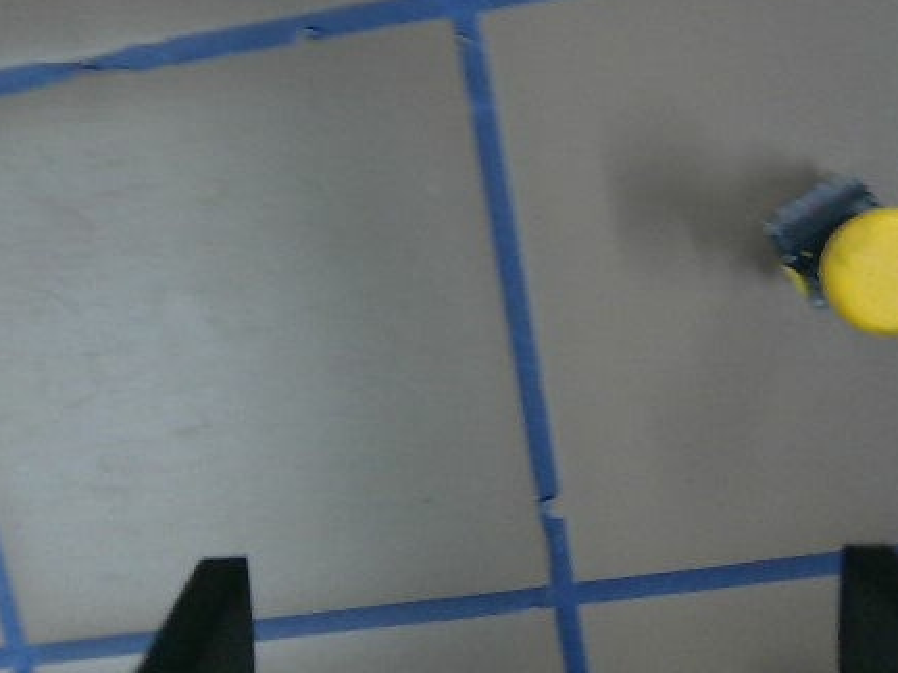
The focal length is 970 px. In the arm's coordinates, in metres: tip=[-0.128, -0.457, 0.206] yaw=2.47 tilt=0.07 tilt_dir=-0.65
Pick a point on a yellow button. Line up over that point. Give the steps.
Yellow button: pixel (890, 263)
Where the gripper would land: (540, 309)
Error right in the picture: about 0.104 m
Error up in the picture: about 0.029 m
Picture right, in the arm's axes = (cos(yaw), sin(yaw)) = (cos(2.47), sin(2.47)) = (-0.783, 0.622)
Picture up, in the arm's axes = (-sin(yaw), cos(yaw)) = (-0.622, -0.783)
Move = error right * picture right + error up * picture up = 0.104 * (-0.783, 0.622) + 0.029 * (-0.622, -0.783) = (-0.099, 0.042) m
Target = tip + move = (-0.128, -0.457) + (-0.099, 0.042) = (-0.227, -0.415) m
Distance to move = sqrt((-0.099)^2 + 0.042^2) = 0.108 m
Lined up to begin with (within 0.02 m)? 0.108 >= 0.02, so no
